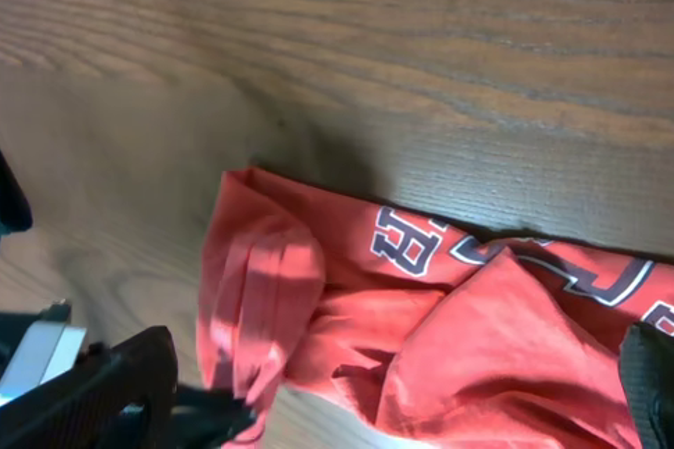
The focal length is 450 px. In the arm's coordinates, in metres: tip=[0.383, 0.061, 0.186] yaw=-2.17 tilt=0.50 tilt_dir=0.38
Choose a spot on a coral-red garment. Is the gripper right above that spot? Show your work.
Coral-red garment: pixel (452, 335)
Where the gripper would land: (531, 207)
Offset right in the picture ≈ -0.039 m
Offset up in the picture ≈ -0.076 m
Picture right, in the arm's axes = (cos(yaw), sin(yaw)) = (cos(-2.17), sin(-2.17)) = (-0.564, -0.826)
Picture up, in the arm's axes = (-sin(yaw), cos(yaw)) = (0.826, -0.564)
Move = offset right × picture right + offset up × picture up = -0.039 × (-0.564, -0.826) + (-0.076) × (0.826, -0.564) = (-0.041, 0.075) m
Goal = tip + move = (0.383, 0.061) + (-0.041, 0.075) = (0.342, 0.136) m
Length of the move = √((-0.041)² + 0.075²) = 0.085 m
Lined up (within 0.02 m)? 0.085 ≥ 0.02, so no
